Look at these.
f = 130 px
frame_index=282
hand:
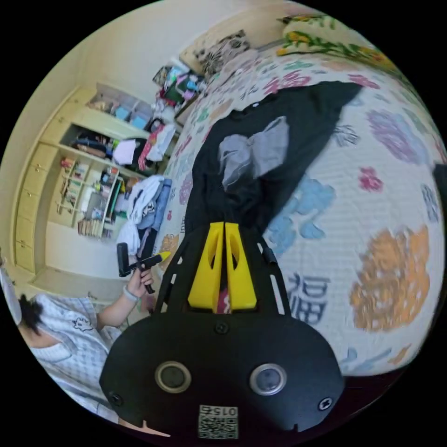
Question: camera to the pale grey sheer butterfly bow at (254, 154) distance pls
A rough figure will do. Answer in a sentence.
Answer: The depth is 10 inches.

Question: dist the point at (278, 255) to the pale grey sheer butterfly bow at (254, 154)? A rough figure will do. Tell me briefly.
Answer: Roughly 8 inches in a straight line.

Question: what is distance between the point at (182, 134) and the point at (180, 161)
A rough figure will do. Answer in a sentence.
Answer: The distance is about 17 inches.

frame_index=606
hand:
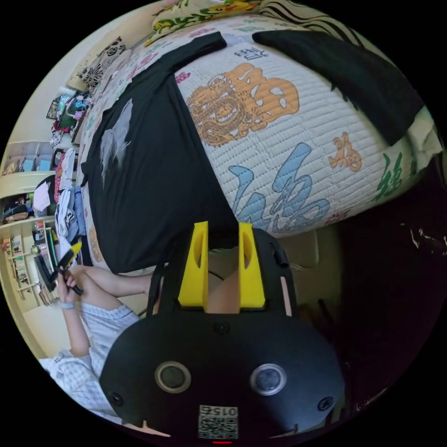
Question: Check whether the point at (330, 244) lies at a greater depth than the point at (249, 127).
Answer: yes

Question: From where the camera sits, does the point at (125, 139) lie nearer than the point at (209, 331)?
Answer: no

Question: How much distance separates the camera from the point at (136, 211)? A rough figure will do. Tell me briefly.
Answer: 8 inches from the camera.

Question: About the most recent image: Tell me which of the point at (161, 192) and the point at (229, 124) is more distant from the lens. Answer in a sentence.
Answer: I'd go with the point at (161, 192).

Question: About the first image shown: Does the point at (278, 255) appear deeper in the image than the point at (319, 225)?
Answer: yes

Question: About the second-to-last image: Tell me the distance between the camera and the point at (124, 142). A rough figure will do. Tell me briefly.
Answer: About 42 inches.

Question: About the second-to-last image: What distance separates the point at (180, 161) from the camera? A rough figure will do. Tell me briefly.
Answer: About 22 inches from the camera.

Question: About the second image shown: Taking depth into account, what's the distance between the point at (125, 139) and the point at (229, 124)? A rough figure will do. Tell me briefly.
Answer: Looks like 9 inches.

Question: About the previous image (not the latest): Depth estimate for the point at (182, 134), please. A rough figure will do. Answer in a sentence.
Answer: I'd say 31 inches.

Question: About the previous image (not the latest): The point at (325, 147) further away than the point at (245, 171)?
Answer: no

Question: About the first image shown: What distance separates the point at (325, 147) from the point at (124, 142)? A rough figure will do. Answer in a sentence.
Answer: My estimate is 71 inches.

